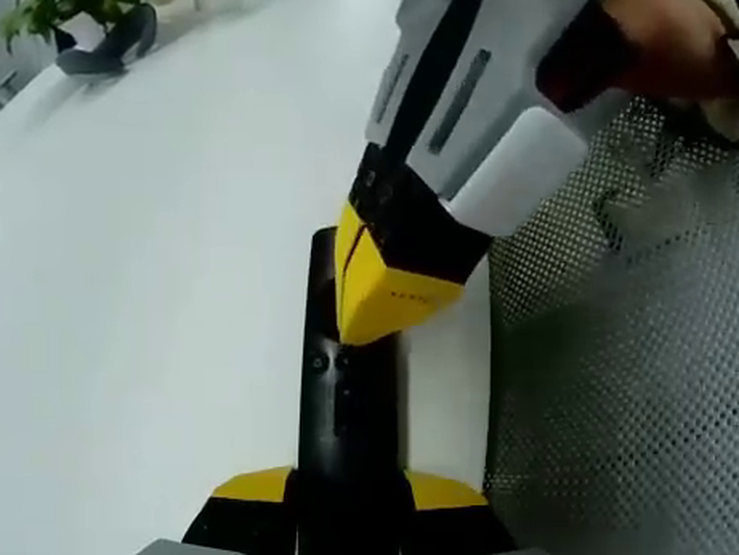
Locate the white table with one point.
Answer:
(111,291)

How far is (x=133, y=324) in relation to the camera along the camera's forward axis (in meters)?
0.145

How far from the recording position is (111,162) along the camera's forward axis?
212mm

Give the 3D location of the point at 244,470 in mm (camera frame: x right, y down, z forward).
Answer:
(-51, 79, 116)

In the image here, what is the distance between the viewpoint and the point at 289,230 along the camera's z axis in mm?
177

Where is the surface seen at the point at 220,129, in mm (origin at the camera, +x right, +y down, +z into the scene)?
(-113, -117, 227)

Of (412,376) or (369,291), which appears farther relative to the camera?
(412,376)

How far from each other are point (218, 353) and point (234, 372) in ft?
0.041

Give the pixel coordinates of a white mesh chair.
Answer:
(656, 387)

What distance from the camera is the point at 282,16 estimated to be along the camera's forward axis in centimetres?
39.8

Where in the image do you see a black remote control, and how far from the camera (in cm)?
[345, 427], 10.7 cm

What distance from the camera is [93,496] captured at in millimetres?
97

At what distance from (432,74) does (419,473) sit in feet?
0.408

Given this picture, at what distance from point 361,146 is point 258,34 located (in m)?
0.310

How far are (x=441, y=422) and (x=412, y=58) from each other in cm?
13.6

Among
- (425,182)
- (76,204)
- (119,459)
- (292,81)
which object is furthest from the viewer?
(292,81)

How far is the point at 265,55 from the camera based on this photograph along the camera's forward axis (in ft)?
1.010

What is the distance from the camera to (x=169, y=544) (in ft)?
0.156

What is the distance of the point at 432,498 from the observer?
82 millimetres

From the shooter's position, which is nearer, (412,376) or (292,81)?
(412,376)
